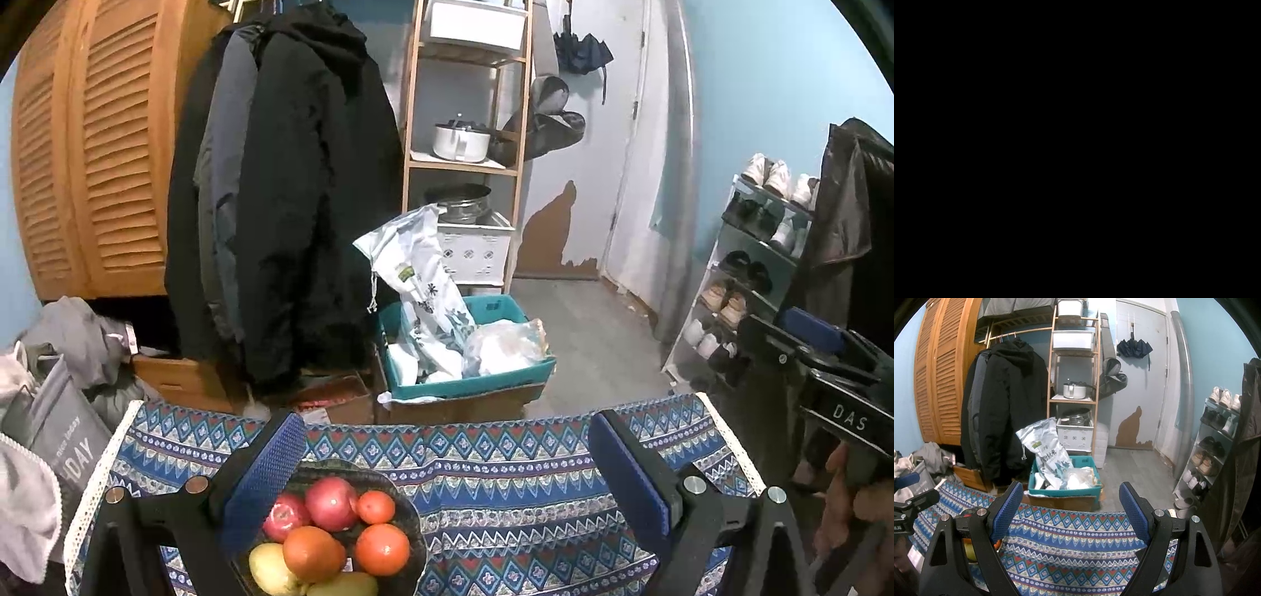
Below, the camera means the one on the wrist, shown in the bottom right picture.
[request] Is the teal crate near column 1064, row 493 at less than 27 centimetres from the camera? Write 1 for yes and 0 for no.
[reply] 0
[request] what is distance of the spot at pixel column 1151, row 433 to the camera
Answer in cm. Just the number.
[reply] 169.8
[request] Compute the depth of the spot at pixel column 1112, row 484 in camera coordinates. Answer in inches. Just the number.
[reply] 47.2
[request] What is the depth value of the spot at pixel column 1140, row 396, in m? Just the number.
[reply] 1.492
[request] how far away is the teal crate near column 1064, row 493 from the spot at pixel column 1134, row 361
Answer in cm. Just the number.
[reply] 156.2
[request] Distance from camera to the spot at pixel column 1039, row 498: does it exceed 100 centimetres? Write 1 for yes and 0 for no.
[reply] 0
